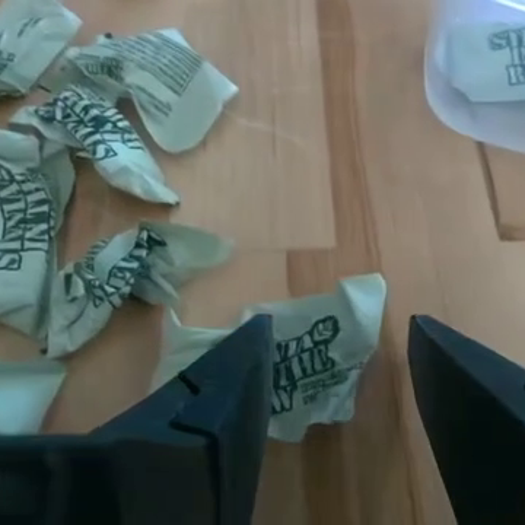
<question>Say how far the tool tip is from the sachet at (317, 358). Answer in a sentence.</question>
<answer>The separation between the fingertips and the sachet at (317, 358) measures 9 mm.</answer>
